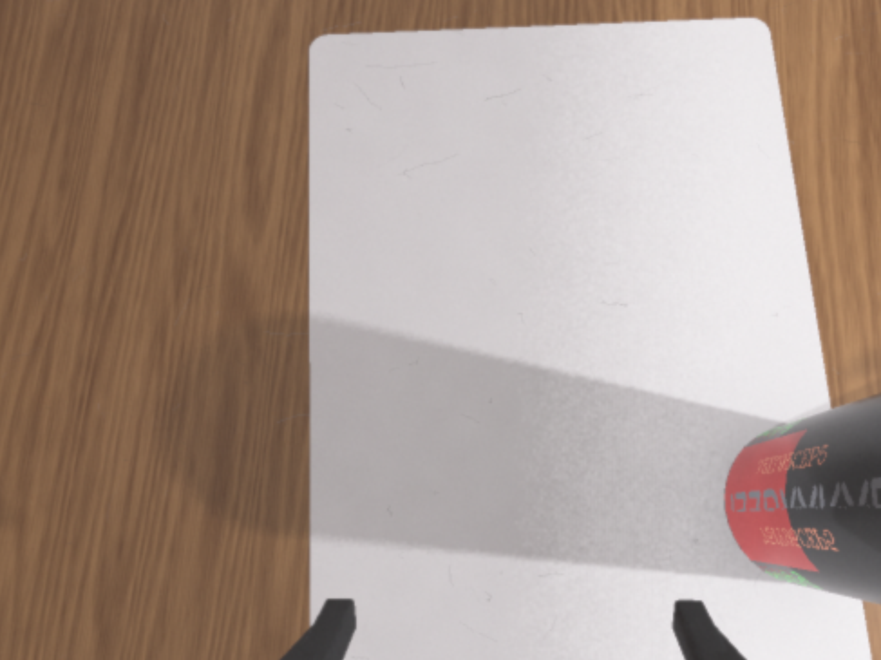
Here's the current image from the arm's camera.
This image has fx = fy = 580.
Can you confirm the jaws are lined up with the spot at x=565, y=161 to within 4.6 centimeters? no
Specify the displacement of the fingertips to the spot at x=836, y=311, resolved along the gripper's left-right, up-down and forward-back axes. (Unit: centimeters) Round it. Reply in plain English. Roughly 14 centimeters to the right, 4 centimeters up and 16 centimeters forward.
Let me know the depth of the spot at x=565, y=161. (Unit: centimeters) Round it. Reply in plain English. Looks like 27 centimeters.
